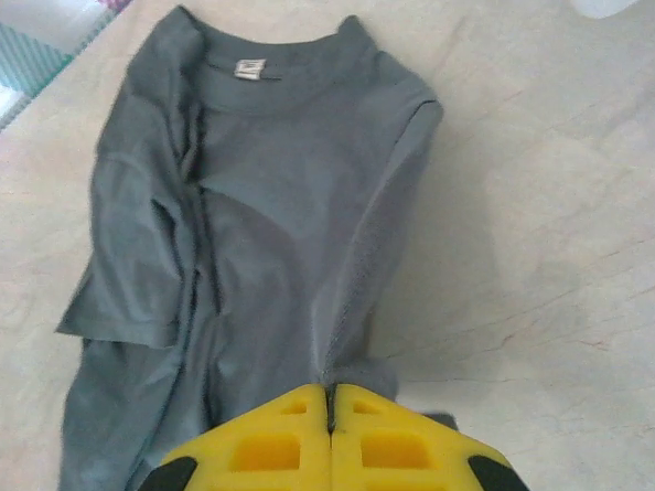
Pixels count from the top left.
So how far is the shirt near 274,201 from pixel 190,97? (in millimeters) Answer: ~129 millimeters.
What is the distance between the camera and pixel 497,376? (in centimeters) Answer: ~27.9 centimeters.
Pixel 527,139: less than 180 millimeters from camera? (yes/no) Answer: No.
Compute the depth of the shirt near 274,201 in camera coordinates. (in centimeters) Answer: ~36.5 centimeters.
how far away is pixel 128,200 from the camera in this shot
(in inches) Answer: ~15.6 inches.
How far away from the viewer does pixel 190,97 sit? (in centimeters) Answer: ~39.1 centimeters.
